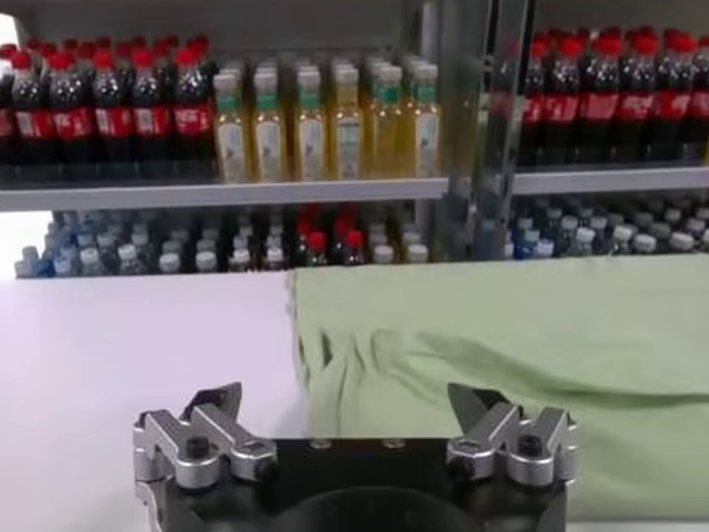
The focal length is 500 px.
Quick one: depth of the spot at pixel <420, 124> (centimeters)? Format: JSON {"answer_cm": 94.3}
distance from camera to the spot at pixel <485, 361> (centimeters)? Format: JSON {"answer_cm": 34.3}
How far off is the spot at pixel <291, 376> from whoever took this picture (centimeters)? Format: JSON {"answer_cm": 32.0}
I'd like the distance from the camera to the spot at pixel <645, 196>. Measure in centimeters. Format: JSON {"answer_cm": 130.8}
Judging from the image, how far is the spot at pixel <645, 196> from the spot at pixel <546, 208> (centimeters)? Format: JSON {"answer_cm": 29.9}
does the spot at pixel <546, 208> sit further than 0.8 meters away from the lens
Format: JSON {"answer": true}
